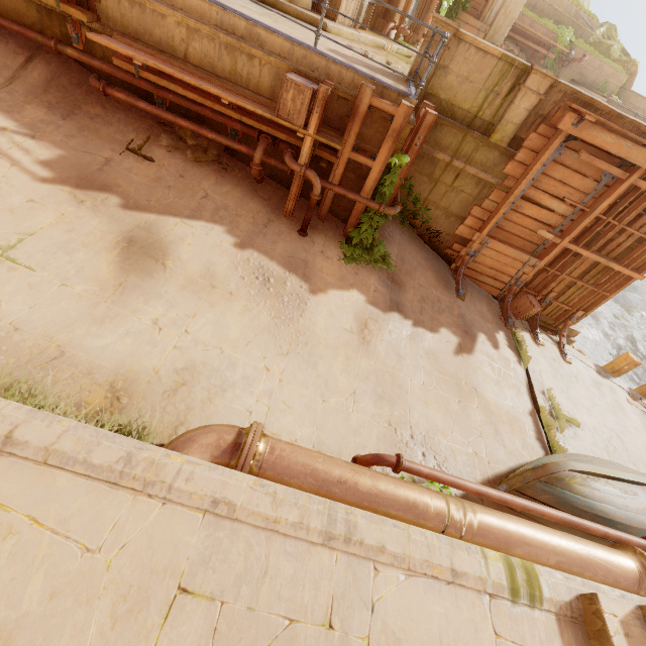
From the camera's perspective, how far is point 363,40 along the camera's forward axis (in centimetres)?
943

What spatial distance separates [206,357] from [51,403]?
1860 millimetres

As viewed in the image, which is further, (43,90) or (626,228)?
(626,228)

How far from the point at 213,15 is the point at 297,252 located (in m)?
4.37

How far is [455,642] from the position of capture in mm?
2523

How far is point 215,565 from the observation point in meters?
2.34

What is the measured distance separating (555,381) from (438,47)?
8.53 meters

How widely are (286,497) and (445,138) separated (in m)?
8.66

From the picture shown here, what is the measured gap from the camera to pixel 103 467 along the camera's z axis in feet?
8.11

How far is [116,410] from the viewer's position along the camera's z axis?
3.88 m

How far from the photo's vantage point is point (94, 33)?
223 inches

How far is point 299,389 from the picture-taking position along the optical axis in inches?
213

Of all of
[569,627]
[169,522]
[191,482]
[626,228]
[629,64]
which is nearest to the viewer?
[169,522]

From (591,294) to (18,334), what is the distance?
13.4 m

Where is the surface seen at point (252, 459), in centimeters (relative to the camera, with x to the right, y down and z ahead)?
(-77, 150, 354)

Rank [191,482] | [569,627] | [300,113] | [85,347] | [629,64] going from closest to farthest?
[191,482], [569,627], [85,347], [300,113], [629,64]

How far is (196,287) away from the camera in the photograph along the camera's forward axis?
18.2 feet

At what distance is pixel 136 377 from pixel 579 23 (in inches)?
1276

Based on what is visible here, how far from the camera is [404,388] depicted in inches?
249

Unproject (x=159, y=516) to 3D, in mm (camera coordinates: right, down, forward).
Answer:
(-1221, 1448, 2420)

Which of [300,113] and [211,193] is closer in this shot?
[300,113]

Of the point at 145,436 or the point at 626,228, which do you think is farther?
the point at 626,228

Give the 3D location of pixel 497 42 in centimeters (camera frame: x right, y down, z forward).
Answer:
(837, -1347, 1553)
